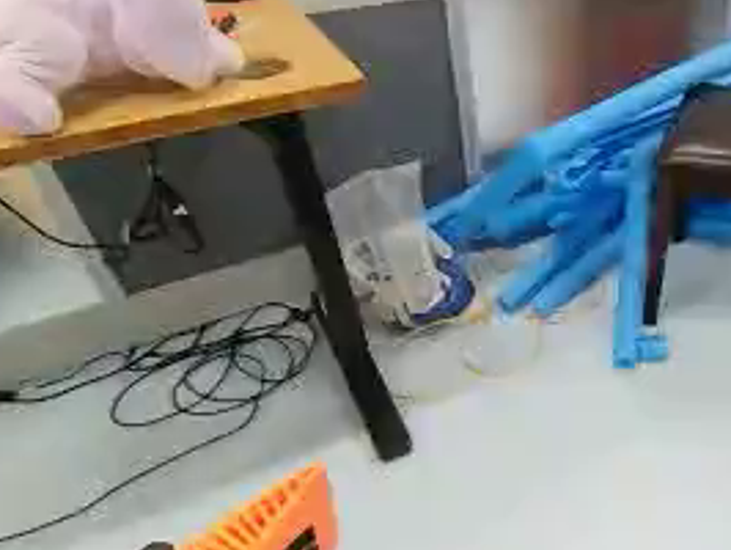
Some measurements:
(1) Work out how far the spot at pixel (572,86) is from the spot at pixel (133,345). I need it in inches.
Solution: 48.0
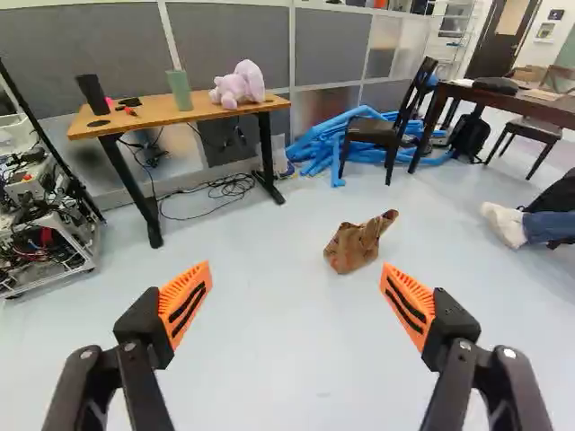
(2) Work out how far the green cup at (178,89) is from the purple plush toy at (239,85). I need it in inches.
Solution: 11.6
